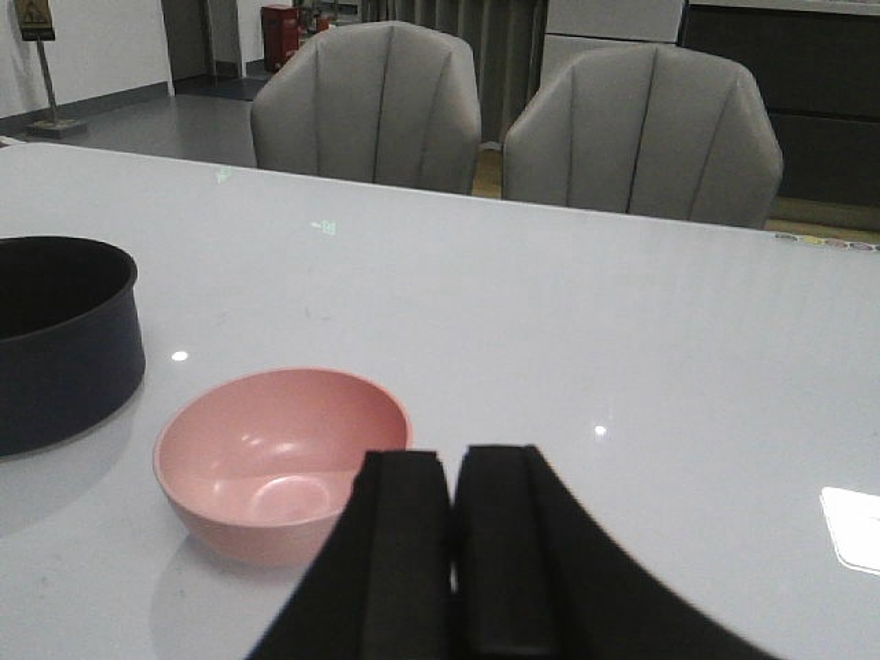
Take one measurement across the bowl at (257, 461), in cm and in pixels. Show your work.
Real size: about 12.9 cm
Edges: (199, 538), (341, 372)
Size in the image = sqrt((341 - 199)^2 + (538 - 372)^2) = 218 px
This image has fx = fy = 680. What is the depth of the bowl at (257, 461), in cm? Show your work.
Distance from the camera = focal length * real size / size in the image = 680 * 12.9 / 218 = 40.2 cm
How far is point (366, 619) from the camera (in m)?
0.072
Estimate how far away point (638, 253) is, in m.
0.783
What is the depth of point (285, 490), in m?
0.403
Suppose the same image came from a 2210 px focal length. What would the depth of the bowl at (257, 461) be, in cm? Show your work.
Distance from the camera = focal length * real size / size in the image = 2210 * 12.9 / 218 = 130.8 cm
